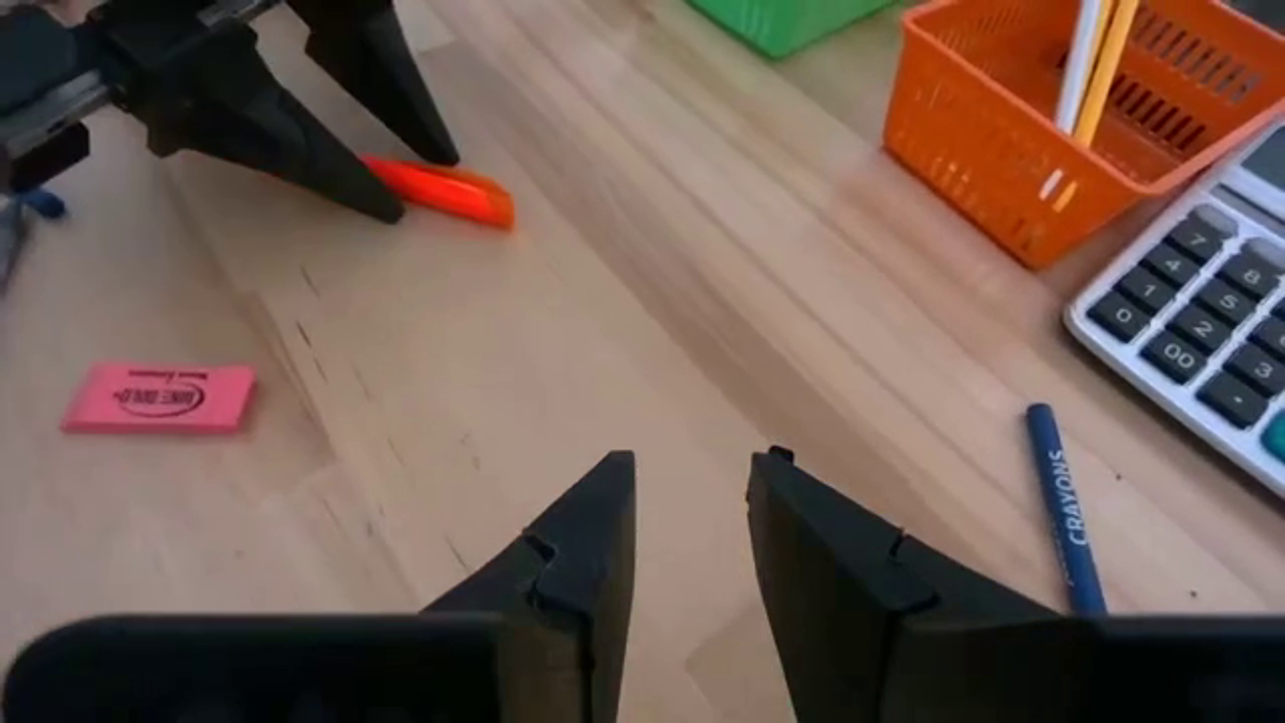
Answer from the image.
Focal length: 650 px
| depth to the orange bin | 0.239 metres |
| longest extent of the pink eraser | 0.047 metres |
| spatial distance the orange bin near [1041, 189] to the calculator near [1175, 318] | 0.067 metres |
